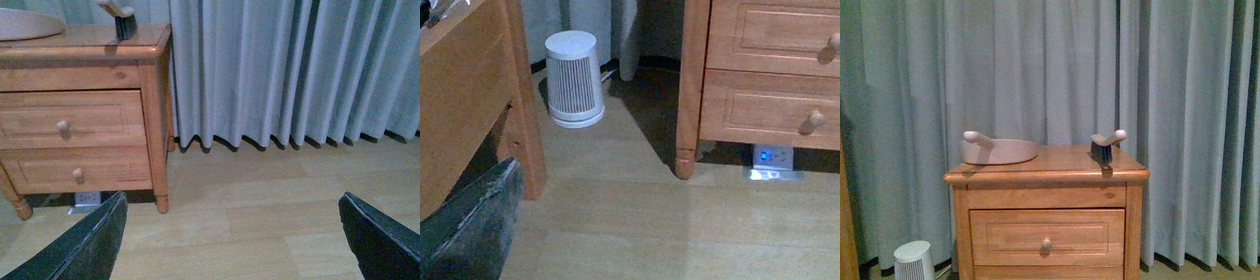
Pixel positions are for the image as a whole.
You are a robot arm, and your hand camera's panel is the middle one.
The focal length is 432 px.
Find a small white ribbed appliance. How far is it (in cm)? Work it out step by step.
Pixel: (573, 78)
Endpoints: (567, 30), (579, 127)
Span in pixels = √((579 − 567)² + (127 − 30)²) = 98 px
Physical span ≈ 22.1 cm
Distance = focal length × physical span / span in pixels = 432 × 22.1 / 98 = 97.4 cm
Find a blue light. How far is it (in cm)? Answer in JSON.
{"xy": [763, 155], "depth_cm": 87.8}
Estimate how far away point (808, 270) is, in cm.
68.0
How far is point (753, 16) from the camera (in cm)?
64.2
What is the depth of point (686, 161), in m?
0.809
